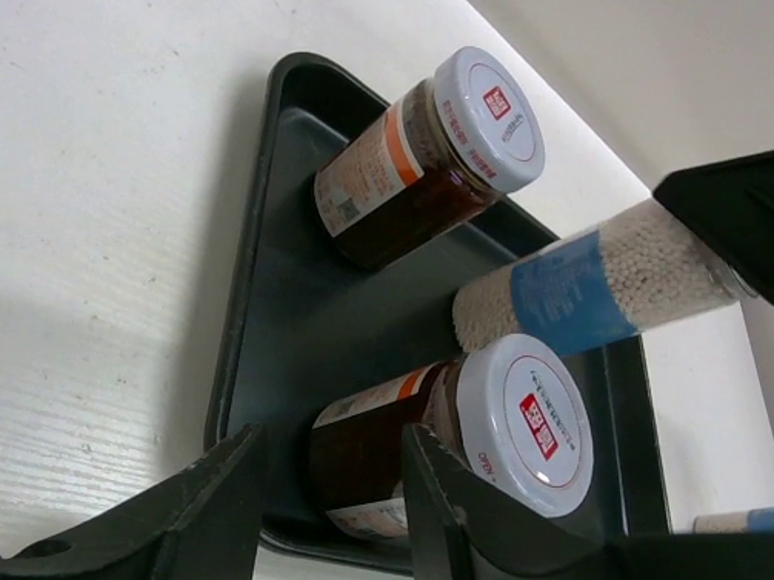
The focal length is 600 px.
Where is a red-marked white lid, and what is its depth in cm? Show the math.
Location: (483, 108)
Opposite edges: (451, 58), (526, 183)
Span in the image = √((526 - 451)² + (183 - 58)²) = 146 px
Real span ≈ 5.7 cm
Distance = focal length × real span / span in the image = 600 × 5.7 / 146 = 23.4 cm
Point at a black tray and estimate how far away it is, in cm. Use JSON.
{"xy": [320, 330], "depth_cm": 27.5}
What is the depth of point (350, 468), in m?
0.221
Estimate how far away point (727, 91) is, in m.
0.567
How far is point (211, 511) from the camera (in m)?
0.101
